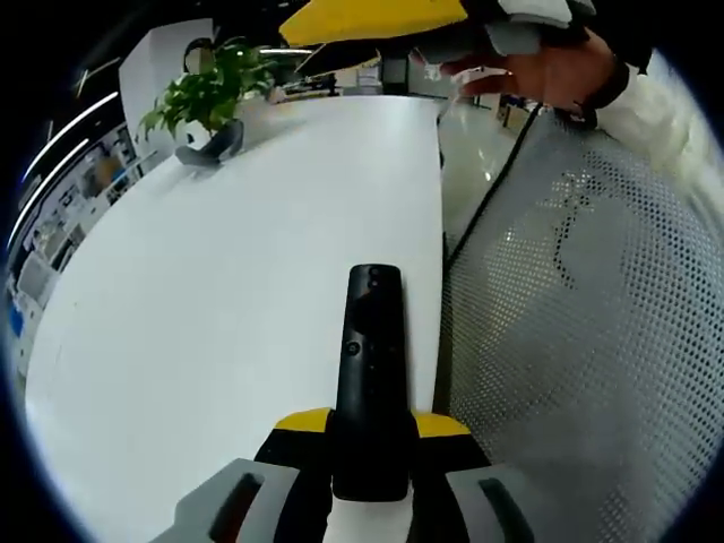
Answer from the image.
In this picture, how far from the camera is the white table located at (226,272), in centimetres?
about 19.1 cm

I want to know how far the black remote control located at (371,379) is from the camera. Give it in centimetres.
about 11.1 cm

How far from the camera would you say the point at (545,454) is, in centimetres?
about 8.2 cm

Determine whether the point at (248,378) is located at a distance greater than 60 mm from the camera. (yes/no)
yes

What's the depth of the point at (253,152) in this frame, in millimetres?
about 411 mm

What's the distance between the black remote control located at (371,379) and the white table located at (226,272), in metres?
about 0.169 m

